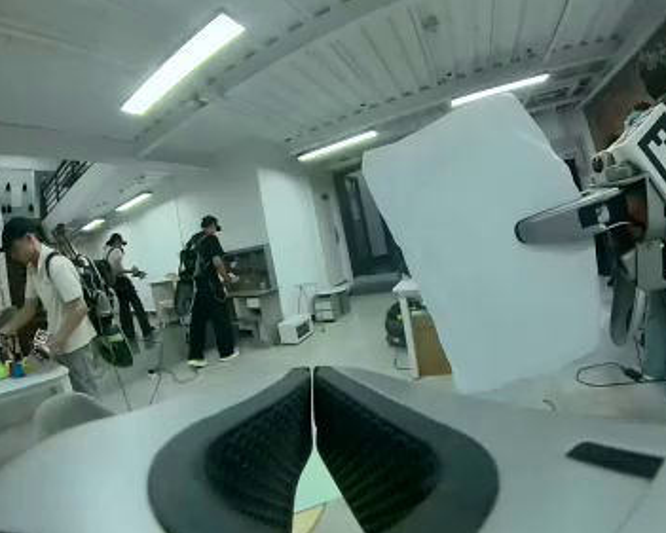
The distance from the camera to the paper @ x=481, y=249 is 0.9 ft.
Measured from the camera, the spot at x=148, y=192 is 13.2 ft away.
From the viewpoint of this photo, the spot at x=181, y=355 is 11.1 ft away.
The spot at x=186, y=289 is at a depth of 10.3 ft.
Depth-wise, of the spot at x=471, y=120 and the spot at x=234, y=152, the nearer is the spot at x=471, y=120.
From the viewpoint of this photo, the spot at x=230, y=152 is 12.3 ft away.
The spot at x=386, y=44 has a depth from the camera of 7.0 ft.
